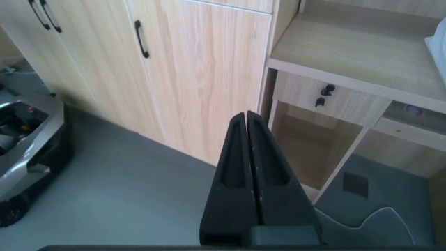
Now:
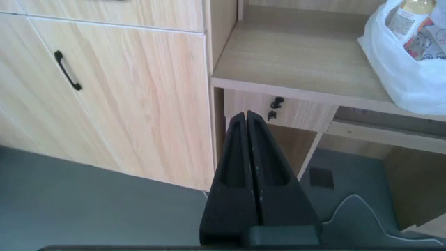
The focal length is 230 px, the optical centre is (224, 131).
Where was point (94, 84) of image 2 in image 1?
[161, 54]
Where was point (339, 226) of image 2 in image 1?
[367, 235]
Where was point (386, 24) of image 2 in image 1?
out of view
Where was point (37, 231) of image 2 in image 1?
[88, 179]
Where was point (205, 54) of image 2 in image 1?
[268, 34]
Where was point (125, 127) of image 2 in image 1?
[177, 99]
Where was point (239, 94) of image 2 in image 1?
[292, 77]
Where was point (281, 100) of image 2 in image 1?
[332, 88]
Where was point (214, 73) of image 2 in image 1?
[271, 55]
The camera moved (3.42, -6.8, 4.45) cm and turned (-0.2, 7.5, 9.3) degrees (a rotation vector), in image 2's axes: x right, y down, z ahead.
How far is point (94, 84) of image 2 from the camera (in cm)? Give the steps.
Match in image 1: (161, 54)
Lens distortion: small
With the camera's turn undone = (161, 54) rotated by (0.2, -7.5, -9.3) degrees = (115, 64)
Disparity in x = 115 - 94 = 21 px
Pixels from centre = 115 - 224 = -109 px
Depth = (focal length * move right - pixels from centre * move ahead) / disparity = (230 * 3.42 - (-109) * 4.45) / 21 = (786.6 - (-485.05)) / 21 = 1271.65 / 21 = 60.6 cm
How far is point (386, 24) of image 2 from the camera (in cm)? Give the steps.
Match in image 1: out of view, so can't triangulate
Depth by eye: about 53.6 cm
